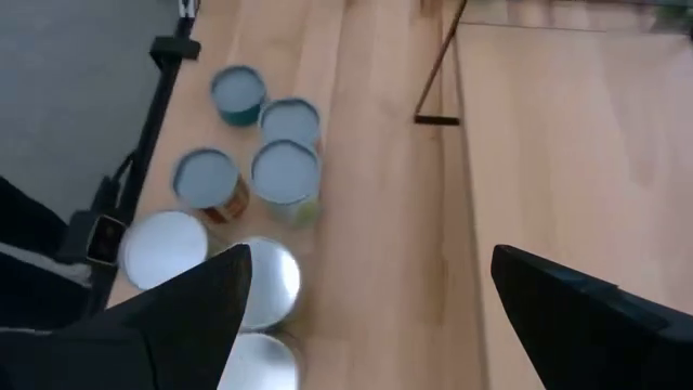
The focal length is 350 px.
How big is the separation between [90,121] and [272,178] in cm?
139.7

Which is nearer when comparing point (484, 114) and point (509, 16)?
point (484, 114)

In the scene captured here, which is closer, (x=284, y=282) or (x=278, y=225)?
(x=284, y=282)

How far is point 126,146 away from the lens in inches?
51.23

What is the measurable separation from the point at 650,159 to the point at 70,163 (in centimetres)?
159.2

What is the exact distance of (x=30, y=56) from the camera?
56.49 inches

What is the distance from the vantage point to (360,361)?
338 millimetres

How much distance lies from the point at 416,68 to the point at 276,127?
0.689 ft

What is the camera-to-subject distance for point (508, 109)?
26.6 centimetres

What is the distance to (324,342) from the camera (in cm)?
34.3

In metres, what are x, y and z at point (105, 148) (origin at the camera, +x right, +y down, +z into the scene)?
(-0.890, -0.181, 1.297)

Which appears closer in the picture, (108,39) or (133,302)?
(133,302)

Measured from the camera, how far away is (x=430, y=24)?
1.580 feet

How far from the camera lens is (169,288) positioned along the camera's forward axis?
7.3cm

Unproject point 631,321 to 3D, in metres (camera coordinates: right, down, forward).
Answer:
(0.051, 0.022, 0.062)

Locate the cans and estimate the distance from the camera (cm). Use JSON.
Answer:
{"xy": [265, 172], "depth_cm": 31.5}

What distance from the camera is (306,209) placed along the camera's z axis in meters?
0.336

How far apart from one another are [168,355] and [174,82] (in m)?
0.450
